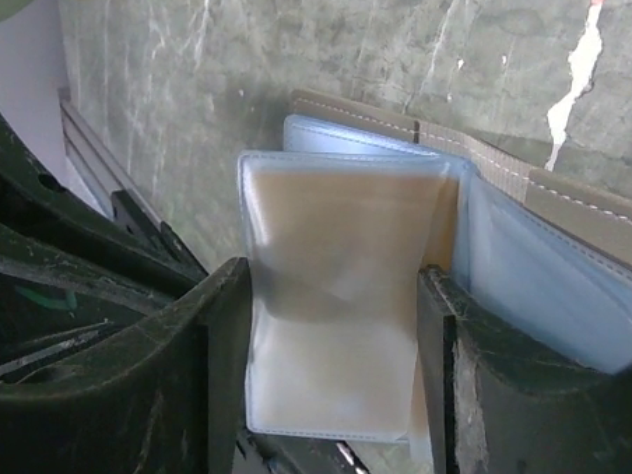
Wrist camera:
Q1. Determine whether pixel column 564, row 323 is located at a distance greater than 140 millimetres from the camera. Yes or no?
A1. No

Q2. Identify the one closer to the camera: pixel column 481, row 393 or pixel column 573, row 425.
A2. It's pixel column 573, row 425.

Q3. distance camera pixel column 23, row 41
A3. Estimated at 520 millimetres.

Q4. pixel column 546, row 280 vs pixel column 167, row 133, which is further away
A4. I think pixel column 167, row 133.

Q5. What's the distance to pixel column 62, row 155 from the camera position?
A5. Pixel column 62, row 155 sits about 610 millimetres away.

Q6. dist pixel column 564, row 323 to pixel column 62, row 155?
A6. That's roughly 604 millimetres.

